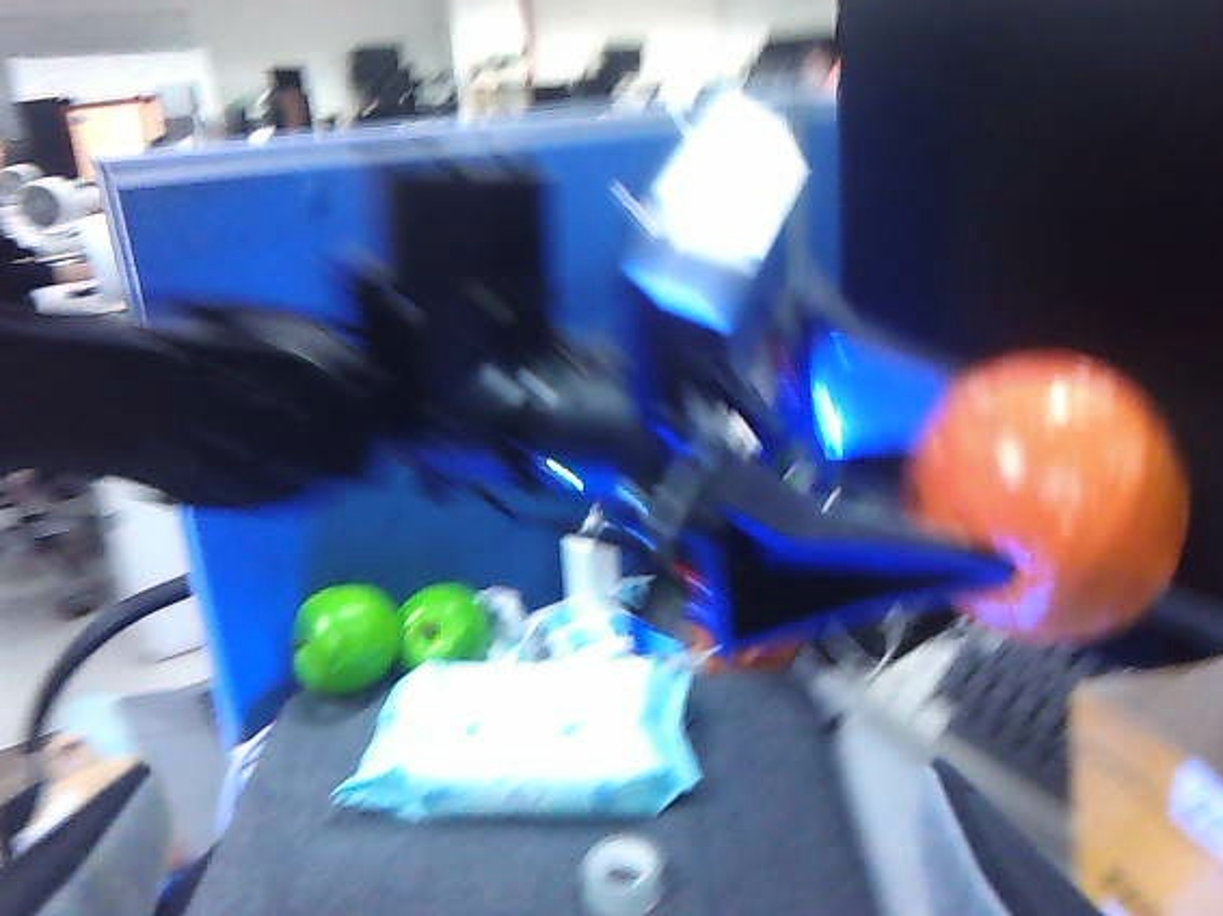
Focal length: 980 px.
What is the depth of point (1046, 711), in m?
0.692
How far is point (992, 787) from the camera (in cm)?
64.6
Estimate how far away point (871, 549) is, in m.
0.268
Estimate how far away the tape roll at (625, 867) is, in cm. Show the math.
True size ≈ 4.8 cm
Edges: (582, 876), (662, 876)
Apparent size = 662 − 582 = 80 px
Distance = focal length × true size ÷ apparent size = 980 × 4.8 ÷ 80 = 58.8 cm
